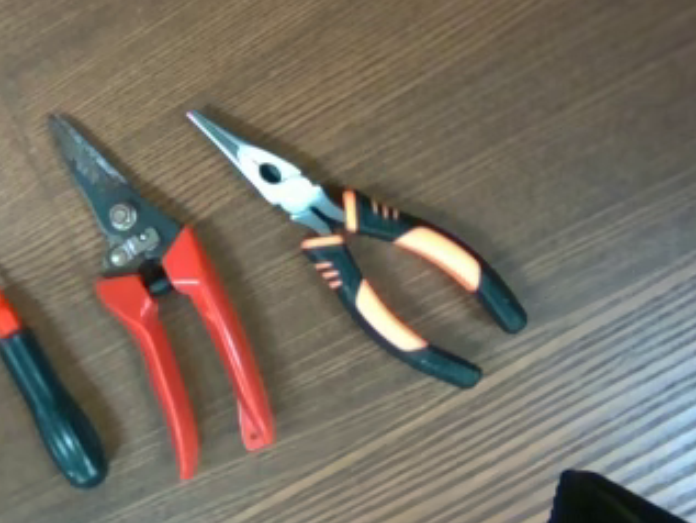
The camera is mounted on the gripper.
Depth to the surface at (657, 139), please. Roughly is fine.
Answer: I'd say 13in.
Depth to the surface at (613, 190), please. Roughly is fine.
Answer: I'd say 13in.
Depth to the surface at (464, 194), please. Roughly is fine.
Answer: I'd say 13in.
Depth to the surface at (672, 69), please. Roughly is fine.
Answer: I'd say 13in.
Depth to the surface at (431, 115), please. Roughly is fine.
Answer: I'd say 13in.
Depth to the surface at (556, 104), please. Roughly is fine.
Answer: I'd say 13in.
